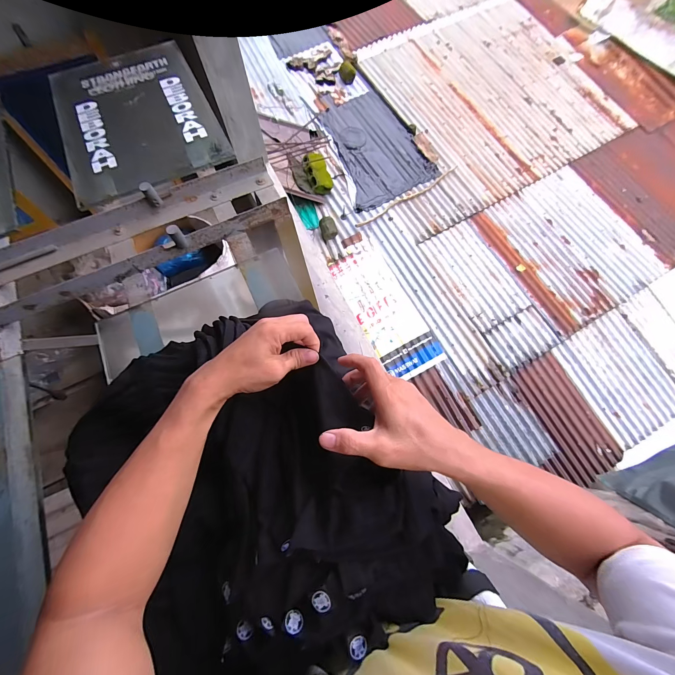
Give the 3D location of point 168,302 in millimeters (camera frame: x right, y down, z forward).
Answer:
(-712, -148, 1251)

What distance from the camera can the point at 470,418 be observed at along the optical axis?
257.2 cm

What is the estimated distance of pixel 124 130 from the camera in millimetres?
864

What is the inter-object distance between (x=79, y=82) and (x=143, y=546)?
1400 mm

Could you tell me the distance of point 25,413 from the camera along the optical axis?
58.1 centimetres

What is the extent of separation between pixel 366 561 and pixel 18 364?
0.791 meters

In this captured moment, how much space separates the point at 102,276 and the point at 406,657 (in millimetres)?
836

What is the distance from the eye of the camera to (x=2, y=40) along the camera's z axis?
132.8cm

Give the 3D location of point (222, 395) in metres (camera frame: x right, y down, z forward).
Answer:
(-0.118, 0.059, 0.304)

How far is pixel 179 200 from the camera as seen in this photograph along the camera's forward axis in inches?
29.38

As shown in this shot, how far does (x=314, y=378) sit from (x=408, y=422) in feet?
0.381

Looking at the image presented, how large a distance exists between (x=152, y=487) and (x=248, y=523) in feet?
0.395

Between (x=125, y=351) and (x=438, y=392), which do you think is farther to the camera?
(x=438, y=392)

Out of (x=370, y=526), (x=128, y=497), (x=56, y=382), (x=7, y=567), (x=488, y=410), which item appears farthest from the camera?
(x=488, y=410)

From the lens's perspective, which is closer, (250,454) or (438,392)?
(250,454)

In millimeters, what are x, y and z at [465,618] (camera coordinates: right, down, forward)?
(132, 289, 306)

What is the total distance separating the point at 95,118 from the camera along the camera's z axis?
885 millimetres

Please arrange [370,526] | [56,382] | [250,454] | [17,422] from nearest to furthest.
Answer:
[370,526] → [250,454] → [17,422] → [56,382]

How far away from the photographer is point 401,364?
2671mm

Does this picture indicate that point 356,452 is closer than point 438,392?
Yes

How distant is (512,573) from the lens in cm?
76.3

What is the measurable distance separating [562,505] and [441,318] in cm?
263.1

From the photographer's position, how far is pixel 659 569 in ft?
0.814
